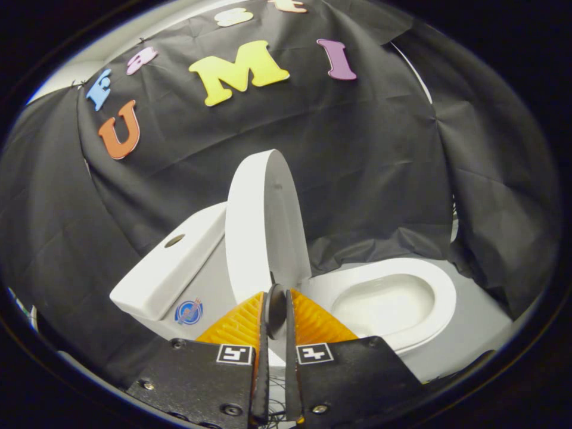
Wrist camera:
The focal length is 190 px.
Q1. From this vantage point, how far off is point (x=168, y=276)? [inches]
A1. Approx. 8.1 inches

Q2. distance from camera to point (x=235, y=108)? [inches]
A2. Approx. 29.5 inches

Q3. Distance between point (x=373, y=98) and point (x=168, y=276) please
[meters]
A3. Approx. 1.180 meters

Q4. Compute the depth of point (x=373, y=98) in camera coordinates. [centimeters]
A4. Approx. 76.7 centimeters

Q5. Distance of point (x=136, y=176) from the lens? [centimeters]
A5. Approx. 82.0 centimeters

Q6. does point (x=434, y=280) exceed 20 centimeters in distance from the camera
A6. Yes

